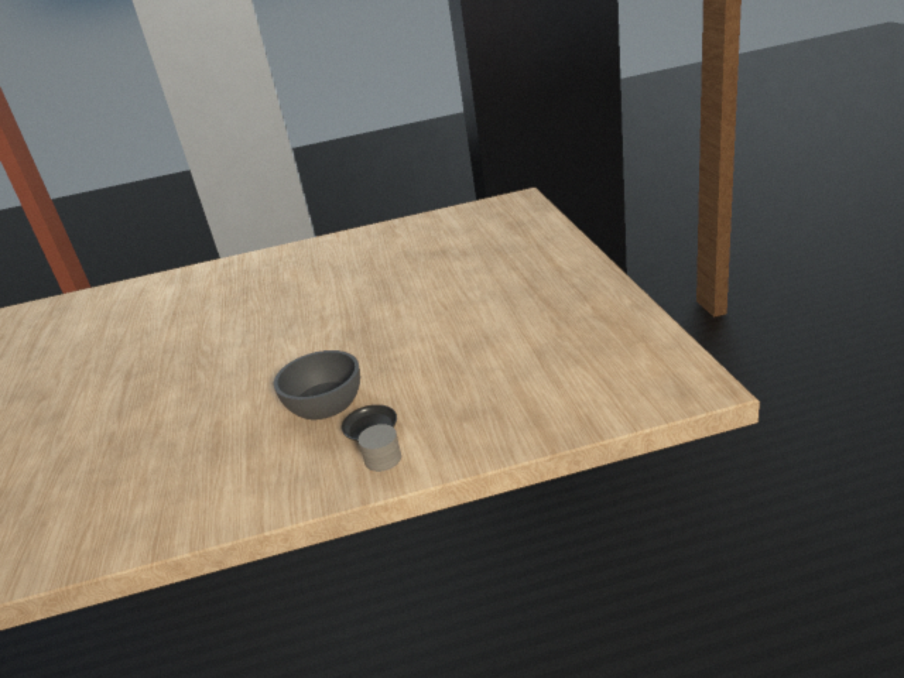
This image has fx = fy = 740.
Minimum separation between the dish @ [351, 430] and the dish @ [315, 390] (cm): 1.4cm
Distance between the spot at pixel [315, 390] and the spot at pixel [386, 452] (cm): 18.2cm
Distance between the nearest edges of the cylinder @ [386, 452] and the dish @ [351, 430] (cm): 0.5cm
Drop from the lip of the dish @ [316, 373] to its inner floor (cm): 3.5cm
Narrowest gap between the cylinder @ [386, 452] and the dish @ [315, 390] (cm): 7.2cm
